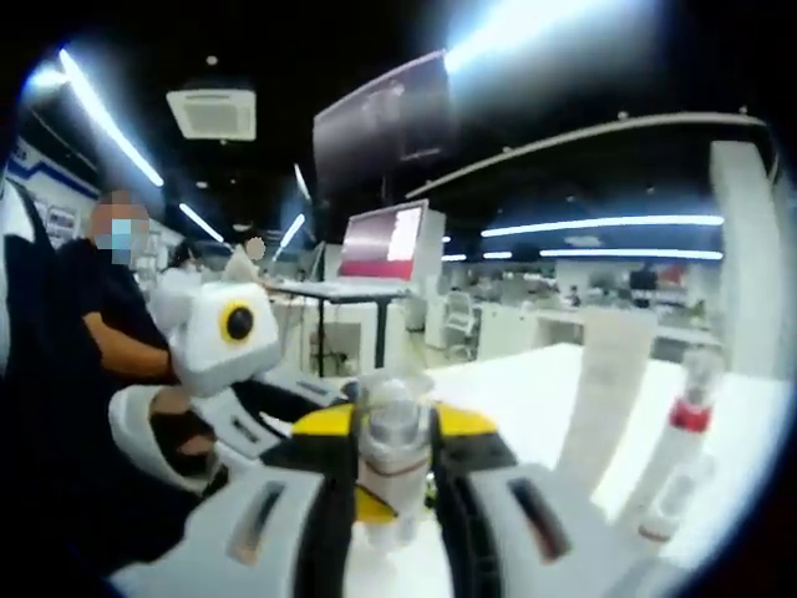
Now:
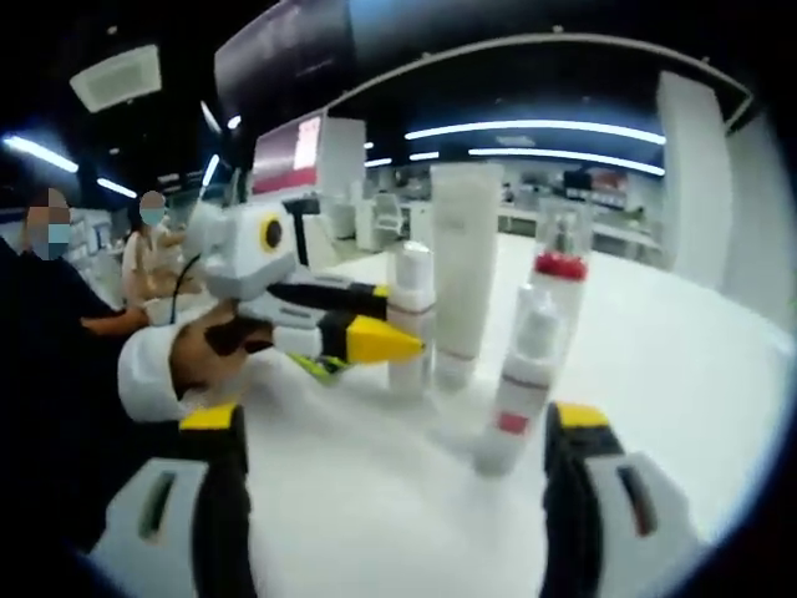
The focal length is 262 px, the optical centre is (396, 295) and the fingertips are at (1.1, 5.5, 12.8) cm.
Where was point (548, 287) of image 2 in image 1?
[680, 440]
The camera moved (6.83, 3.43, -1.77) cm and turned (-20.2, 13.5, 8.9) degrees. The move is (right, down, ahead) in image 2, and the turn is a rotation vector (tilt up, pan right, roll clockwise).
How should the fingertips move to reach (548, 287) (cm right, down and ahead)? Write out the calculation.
Match in image 1: (680, 440)
Lens distortion: too large to triangulate
Depth ~ 14.2 cm
Right of the camera ~ 9.4 cm
Down from the camera ~ -0.5 cm
Offset = (right, down, depth) - fingertips = (9.4, -0.5, 14.2) - (1.1, 5.5, 12.8) = (8.3, -6.0, 1.4) cm
Between the fingers? no
